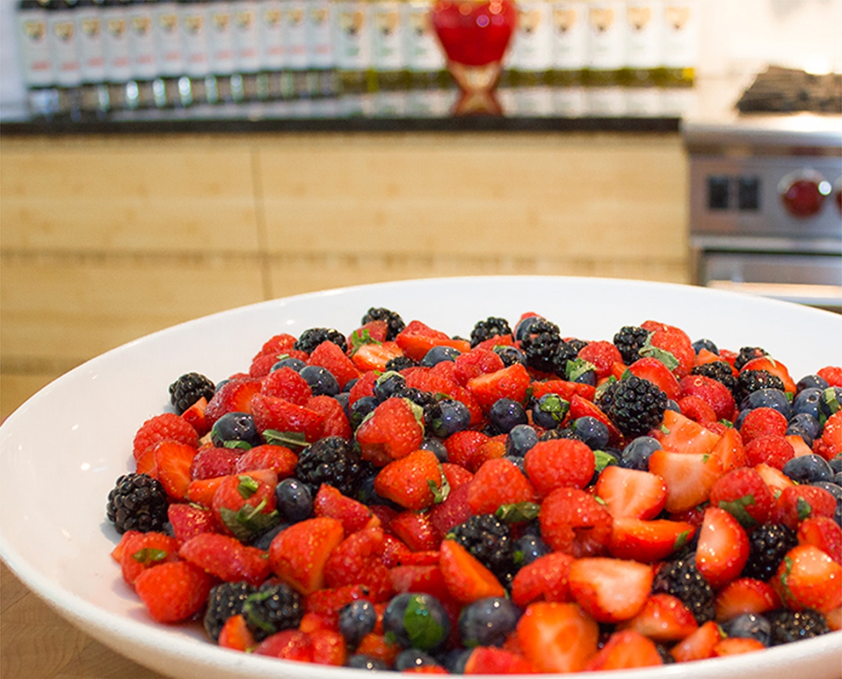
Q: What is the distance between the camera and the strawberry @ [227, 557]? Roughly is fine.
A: 451 millimeters.
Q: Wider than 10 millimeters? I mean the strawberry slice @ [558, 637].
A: Yes.
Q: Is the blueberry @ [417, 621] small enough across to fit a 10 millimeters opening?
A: No.
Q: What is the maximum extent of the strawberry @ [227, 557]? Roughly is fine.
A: 29 millimeters.
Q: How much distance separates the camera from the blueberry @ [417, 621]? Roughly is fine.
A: 419 millimeters.
